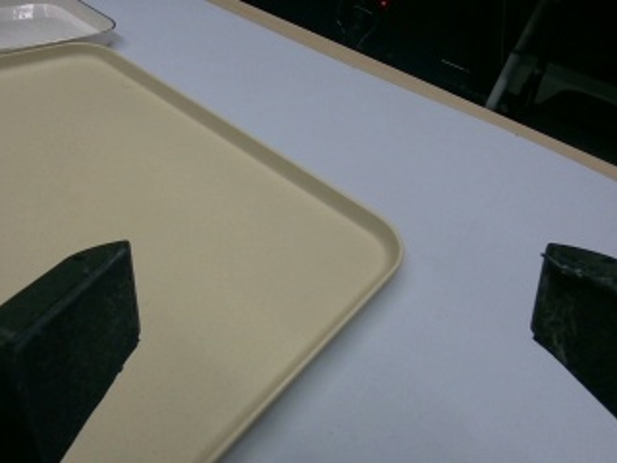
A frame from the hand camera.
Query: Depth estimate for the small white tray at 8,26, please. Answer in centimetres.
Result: Around 43.1 cm.
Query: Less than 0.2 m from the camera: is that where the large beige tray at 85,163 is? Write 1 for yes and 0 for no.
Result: 0
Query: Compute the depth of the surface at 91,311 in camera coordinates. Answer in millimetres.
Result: Around 73 mm.
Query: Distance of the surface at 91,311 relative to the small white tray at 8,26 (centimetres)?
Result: Around 50.8 cm.
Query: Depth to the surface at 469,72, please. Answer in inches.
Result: Around 69.4 in.
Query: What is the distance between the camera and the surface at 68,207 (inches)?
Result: Around 10.1 in.
